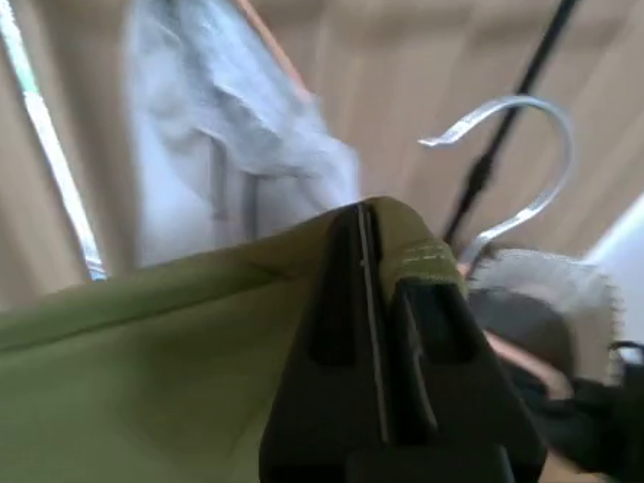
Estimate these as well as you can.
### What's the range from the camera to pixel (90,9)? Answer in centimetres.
61.2 cm

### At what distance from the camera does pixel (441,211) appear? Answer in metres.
1.006 m

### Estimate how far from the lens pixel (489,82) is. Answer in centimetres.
78.5 cm

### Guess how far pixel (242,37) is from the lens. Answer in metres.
0.473 m

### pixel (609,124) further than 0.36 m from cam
yes

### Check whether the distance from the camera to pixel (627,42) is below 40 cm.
no

